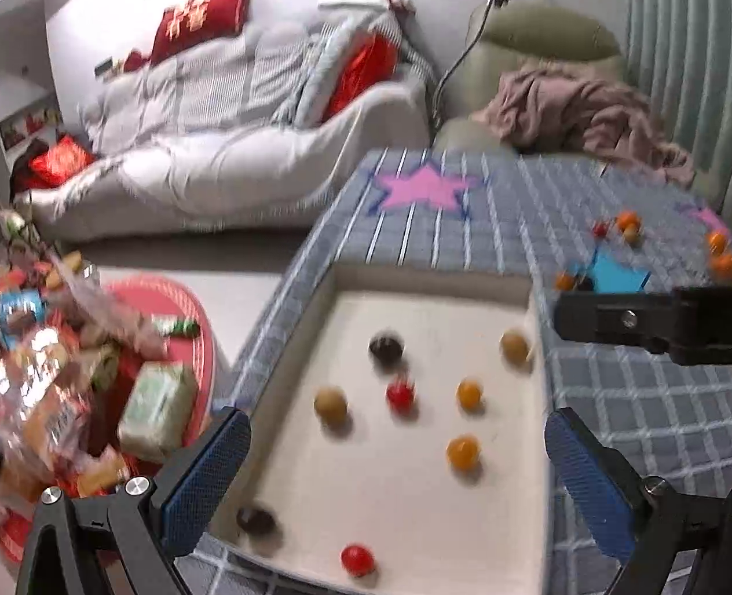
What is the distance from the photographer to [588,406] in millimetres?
244

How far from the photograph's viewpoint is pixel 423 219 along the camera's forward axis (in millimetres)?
485

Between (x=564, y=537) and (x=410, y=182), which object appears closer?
(x=564, y=537)

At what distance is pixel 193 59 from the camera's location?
57.75 inches

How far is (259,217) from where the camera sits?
1.256 m

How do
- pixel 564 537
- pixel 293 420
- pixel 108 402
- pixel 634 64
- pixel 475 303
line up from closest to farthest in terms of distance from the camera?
pixel 564 537, pixel 293 420, pixel 475 303, pixel 108 402, pixel 634 64

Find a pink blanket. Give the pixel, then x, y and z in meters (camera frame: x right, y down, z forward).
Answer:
[568, 108], at (0.588, -0.573, 0.831)

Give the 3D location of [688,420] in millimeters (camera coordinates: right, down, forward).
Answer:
(287, 110, 208)

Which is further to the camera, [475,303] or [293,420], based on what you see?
[475,303]

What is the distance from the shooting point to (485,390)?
271 millimetres

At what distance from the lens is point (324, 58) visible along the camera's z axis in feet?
3.410

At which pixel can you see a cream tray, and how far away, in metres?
(435, 282), 0.355 metres

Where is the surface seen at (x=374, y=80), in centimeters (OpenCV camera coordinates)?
(1.6, -75.1, 107.7)

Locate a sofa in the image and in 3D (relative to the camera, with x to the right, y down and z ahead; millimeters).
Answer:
(220, 143), at (-580, -603, 1232)

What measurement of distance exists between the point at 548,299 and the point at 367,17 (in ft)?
5.174

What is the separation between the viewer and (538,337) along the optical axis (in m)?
0.273

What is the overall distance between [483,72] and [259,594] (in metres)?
1.597

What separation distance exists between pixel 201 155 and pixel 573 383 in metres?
1.412

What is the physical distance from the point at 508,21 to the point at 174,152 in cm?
151.6

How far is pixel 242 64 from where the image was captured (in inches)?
57.24
